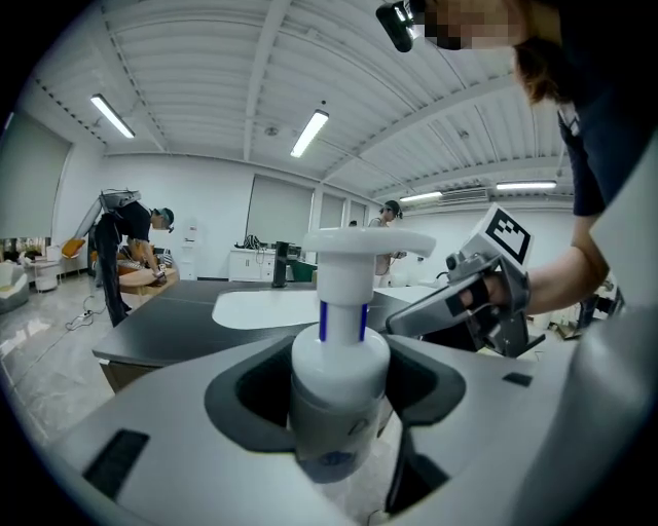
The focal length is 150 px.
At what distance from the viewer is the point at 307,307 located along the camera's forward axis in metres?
0.431

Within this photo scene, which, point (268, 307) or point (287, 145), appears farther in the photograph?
point (287, 145)

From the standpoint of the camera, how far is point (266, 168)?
322.5 centimetres

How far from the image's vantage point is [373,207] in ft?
15.740

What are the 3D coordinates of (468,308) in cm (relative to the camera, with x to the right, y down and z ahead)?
(13.5, 4.6, 12.1)

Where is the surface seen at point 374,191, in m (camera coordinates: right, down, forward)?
(1.315, -2.139, 4.341)

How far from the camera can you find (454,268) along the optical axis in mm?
180

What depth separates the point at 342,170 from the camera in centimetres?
309.0

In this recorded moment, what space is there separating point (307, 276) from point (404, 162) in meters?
3.118

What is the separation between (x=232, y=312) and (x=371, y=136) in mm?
2966

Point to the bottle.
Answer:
(339, 381)

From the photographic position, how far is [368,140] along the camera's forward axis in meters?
2.206

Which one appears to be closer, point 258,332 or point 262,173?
point 258,332

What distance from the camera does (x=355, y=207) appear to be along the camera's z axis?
459.1 centimetres

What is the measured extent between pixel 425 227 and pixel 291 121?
4368 millimetres

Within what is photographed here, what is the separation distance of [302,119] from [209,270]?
3367 mm

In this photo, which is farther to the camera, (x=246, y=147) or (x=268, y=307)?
(x=246, y=147)

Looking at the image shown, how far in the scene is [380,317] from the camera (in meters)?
0.389
